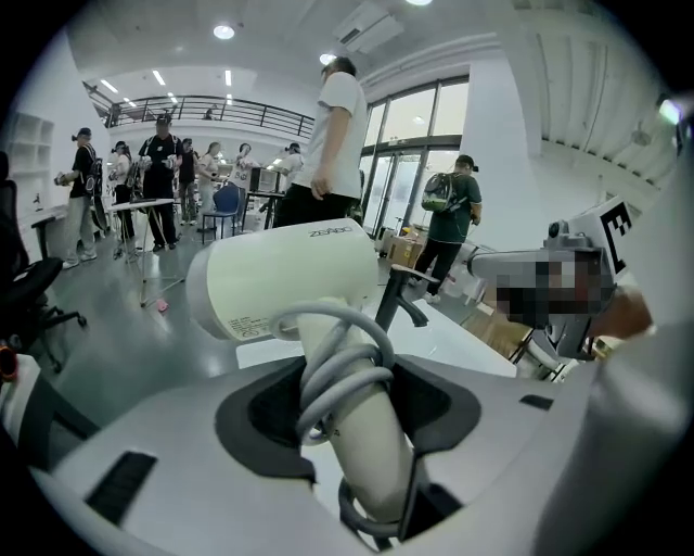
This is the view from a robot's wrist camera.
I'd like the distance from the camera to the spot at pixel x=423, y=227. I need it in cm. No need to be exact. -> Looks like 259 cm.
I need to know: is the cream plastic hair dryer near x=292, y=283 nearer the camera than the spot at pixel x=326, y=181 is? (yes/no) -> Yes
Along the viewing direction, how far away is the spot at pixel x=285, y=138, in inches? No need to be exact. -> 156 in or so.
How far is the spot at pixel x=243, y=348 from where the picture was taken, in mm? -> 255 mm from the camera.
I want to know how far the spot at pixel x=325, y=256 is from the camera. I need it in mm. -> Approximately 107 mm.
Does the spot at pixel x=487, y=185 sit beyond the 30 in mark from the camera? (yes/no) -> Yes
